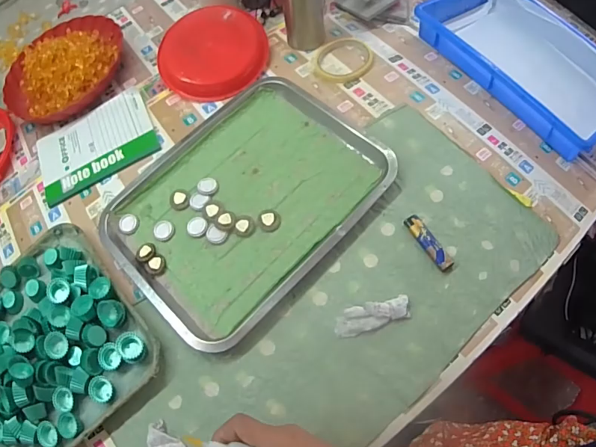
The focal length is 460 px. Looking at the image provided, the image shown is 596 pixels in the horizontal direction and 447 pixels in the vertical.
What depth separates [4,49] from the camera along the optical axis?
0.802m

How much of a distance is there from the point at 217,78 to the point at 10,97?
0.389 meters

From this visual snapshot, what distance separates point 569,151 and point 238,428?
0.569m

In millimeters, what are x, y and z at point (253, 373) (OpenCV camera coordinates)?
(-53, 168, 501)

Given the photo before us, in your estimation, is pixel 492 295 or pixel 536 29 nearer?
pixel 492 295

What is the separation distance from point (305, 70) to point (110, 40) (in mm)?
389

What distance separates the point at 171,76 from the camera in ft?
2.286

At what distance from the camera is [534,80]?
695mm

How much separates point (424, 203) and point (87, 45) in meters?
0.623

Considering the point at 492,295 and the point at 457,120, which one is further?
the point at 457,120

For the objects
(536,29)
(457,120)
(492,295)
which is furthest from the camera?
(536,29)

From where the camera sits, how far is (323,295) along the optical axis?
53.7 cm

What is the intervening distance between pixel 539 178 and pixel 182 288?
0.507m

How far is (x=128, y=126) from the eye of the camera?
2.218 ft

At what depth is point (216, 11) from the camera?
2.318 feet

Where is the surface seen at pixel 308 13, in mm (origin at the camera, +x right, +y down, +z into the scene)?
(11, -327, 670)

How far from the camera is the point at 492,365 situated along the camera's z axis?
1150 mm

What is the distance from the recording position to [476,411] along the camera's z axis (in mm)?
1113

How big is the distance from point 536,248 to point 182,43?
0.614 m

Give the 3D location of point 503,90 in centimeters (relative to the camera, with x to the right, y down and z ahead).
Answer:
(31.2, -20.2, 63.2)

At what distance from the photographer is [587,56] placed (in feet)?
2.190

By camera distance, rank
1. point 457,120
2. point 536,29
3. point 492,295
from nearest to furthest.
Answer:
point 492,295 → point 457,120 → point 536,29
